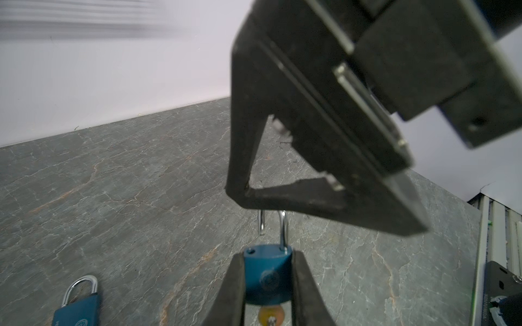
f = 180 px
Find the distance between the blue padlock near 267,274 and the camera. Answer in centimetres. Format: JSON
{"answer_cm": 8.7}
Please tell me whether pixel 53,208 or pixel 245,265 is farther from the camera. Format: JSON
{"answer": "pixel 53,208"}
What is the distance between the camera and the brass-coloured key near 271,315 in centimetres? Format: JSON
{"answer_cm": 8.7}
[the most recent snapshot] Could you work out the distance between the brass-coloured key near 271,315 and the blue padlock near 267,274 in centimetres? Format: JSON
{"answer_cm": 1.8}
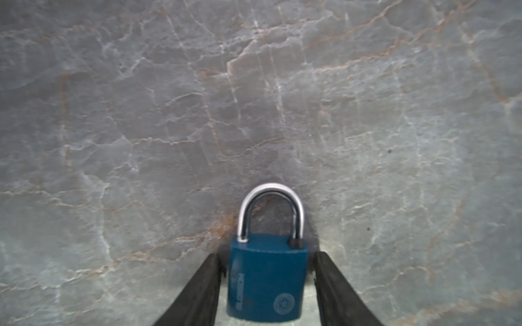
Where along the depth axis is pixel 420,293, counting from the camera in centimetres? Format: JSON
{"answer_cm": 10.3}
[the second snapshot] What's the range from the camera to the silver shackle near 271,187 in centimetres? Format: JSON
{"answer_cm": 9.1}
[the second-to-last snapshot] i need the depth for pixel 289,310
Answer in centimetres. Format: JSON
{"answer_cm": 23.3}
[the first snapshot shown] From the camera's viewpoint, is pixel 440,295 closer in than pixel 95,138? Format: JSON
{"answer": true}
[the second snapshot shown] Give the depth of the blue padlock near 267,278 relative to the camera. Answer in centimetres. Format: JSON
{"answer_cm": 8.4}
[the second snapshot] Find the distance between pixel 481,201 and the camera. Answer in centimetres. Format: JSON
{"answer_cm": 9.7}
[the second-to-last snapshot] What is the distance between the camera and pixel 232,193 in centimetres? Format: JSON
{"answer_cm": 9.3}
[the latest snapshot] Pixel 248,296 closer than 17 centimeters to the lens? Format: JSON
{"answer": true}
